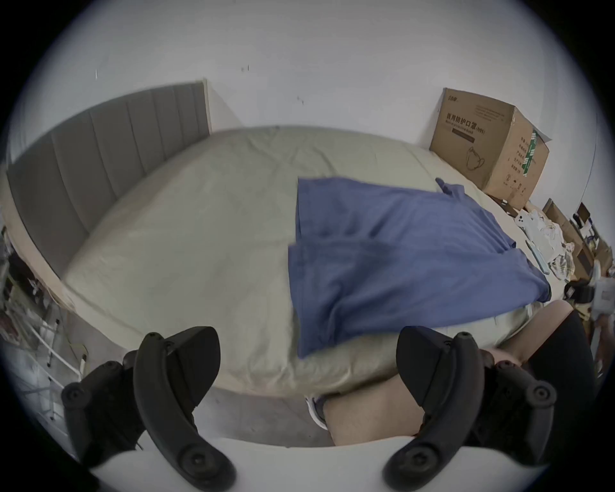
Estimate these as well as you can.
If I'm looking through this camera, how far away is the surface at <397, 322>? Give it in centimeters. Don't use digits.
Eighteen centimetres.
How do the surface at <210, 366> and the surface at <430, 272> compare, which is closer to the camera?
The surface at <210, 366>.
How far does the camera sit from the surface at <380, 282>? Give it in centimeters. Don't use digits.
Twenty-two centimetres.
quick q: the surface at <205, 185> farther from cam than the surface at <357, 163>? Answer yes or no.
No.
